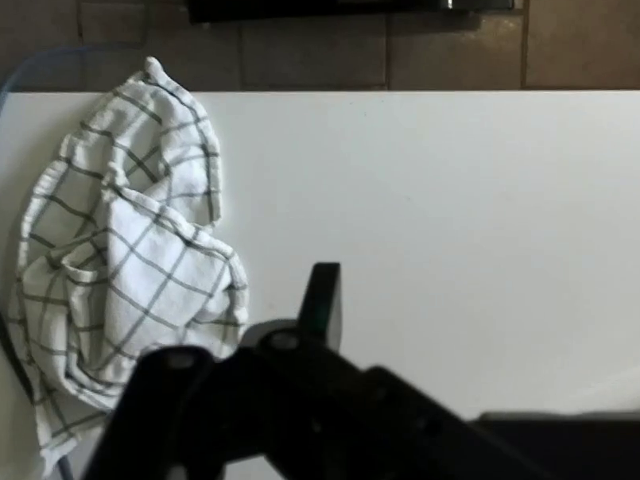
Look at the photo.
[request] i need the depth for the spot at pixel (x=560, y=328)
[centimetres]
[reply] roughly 59.0 cm
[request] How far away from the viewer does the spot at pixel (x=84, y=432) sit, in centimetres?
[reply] roughly 53.9 cm
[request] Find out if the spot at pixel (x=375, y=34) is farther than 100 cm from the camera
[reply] yes
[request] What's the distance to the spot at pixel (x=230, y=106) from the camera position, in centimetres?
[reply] roughly 53.1 cm
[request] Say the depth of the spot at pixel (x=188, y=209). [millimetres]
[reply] roughly 530 mm
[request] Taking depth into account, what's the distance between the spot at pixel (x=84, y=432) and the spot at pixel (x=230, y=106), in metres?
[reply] roughly 0.313 m
